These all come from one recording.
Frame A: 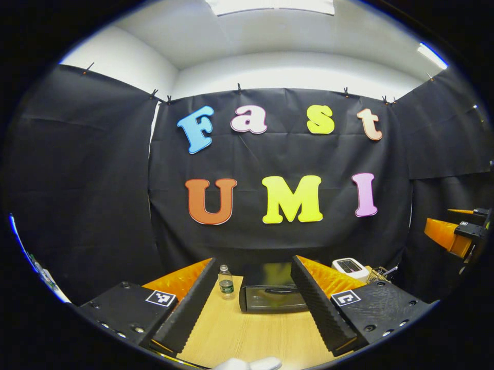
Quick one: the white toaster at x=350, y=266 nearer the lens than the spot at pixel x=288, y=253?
Yes
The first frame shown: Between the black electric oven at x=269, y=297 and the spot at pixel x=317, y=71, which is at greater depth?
The spot at pixel x=317, y=71
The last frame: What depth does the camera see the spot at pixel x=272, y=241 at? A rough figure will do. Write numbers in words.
Eight hundred twenty-eight millimetres
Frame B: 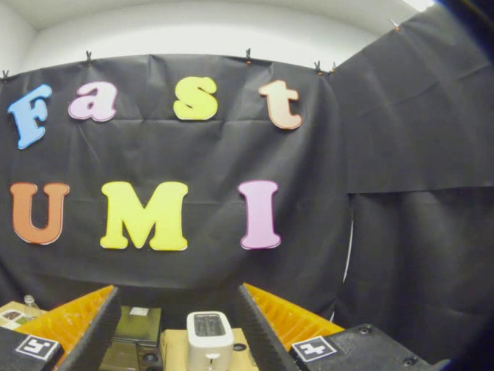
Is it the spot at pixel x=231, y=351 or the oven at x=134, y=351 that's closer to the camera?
The oven at x=134, y=351
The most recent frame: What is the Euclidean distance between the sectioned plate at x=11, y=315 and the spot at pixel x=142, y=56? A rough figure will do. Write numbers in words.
One thousand four hundred eighty-six millimetres
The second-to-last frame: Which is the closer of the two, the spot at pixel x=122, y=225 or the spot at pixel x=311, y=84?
The spot at pixel x=122, y=225
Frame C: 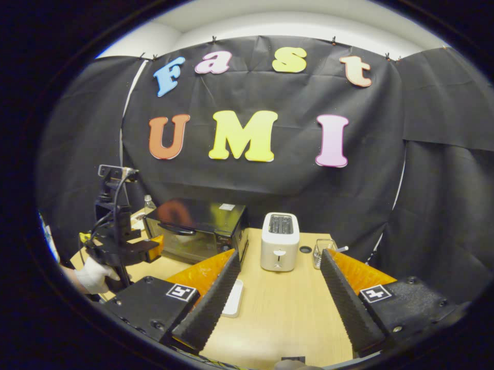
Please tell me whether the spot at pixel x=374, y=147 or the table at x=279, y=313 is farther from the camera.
The spot at pixel x=374, y=147
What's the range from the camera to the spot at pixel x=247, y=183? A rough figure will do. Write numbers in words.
Eight hundred seventy-five millimetres
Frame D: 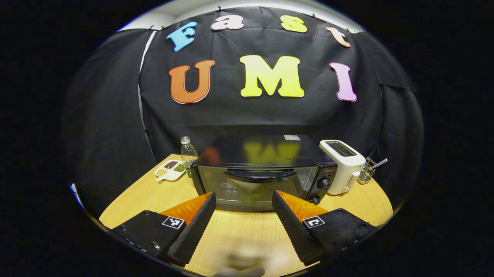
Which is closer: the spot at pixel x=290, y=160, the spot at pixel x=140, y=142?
The spot at pixel x=290, y=160
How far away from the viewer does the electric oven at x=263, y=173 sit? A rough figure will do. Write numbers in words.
Two hundred fifteen millimetres
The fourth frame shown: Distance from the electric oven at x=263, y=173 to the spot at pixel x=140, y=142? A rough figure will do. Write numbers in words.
Eight hundred fifty millimetres
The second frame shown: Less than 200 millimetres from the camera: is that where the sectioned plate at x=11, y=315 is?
No
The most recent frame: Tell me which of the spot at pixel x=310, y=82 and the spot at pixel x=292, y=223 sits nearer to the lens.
The spot at pixel x=292, y=223
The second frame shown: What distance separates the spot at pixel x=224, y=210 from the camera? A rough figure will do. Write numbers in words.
Nine hundred twenty-one millimetres
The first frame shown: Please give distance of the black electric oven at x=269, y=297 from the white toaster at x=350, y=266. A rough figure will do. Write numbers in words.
Three hundred seventy-one millimetres
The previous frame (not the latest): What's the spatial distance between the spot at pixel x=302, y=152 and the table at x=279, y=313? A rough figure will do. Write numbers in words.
Seven hundred seventy-three millimetres
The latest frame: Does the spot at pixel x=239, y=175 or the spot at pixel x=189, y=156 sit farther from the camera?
The spot at pixel x=189, y=156
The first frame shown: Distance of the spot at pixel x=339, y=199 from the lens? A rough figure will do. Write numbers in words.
Eight hundred twenty-six millimetres
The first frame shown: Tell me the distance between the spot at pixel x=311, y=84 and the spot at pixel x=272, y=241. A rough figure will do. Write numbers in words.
One thousand two hundred sixty-two millimetres
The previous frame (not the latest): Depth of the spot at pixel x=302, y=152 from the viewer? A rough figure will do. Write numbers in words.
Seven hundred seventy-two millimetres
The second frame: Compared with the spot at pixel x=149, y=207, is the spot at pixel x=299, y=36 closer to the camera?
No
